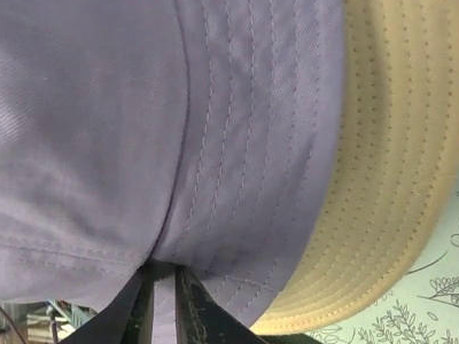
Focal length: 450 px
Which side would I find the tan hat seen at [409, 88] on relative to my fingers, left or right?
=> right
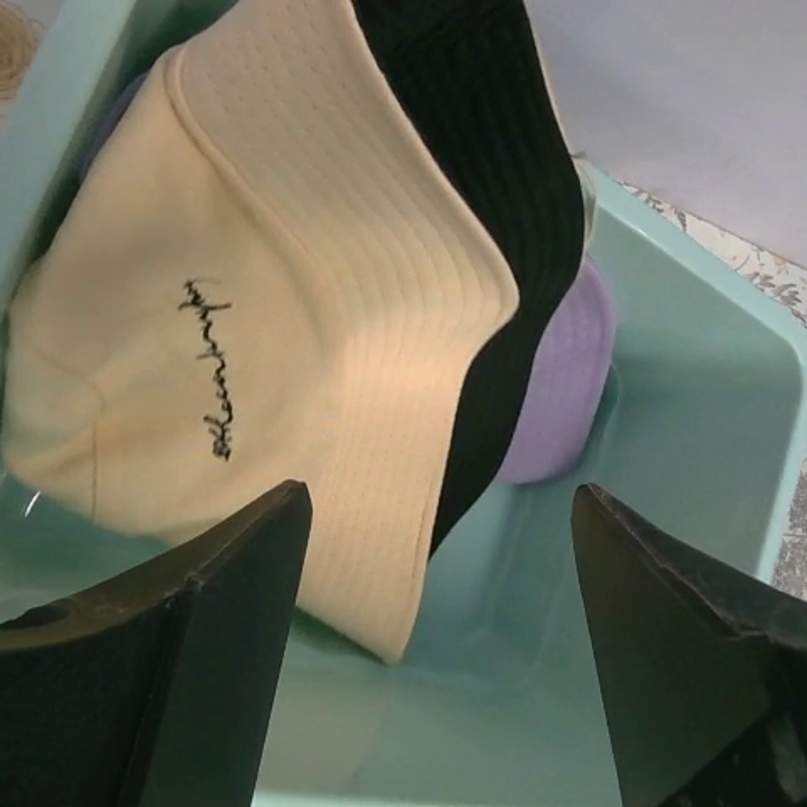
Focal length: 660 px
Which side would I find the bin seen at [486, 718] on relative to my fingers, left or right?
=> right
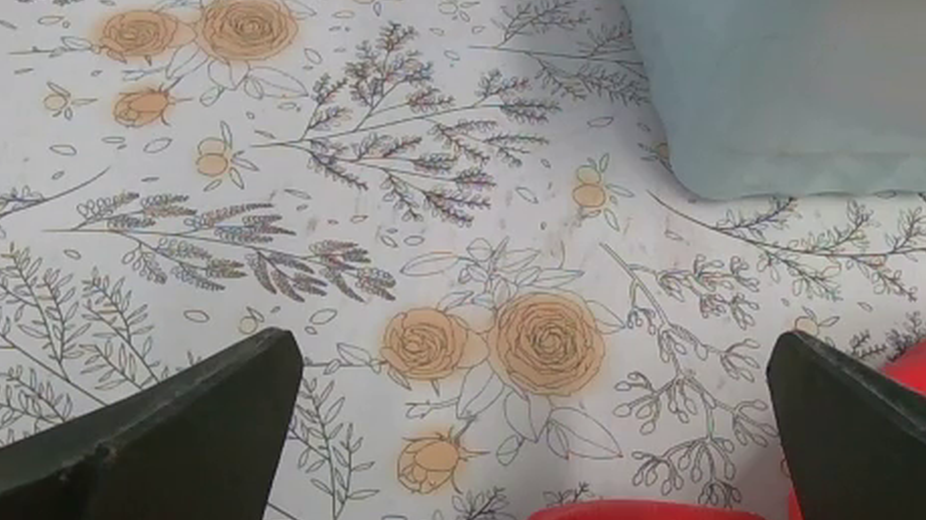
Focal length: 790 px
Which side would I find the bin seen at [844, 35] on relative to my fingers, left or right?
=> right
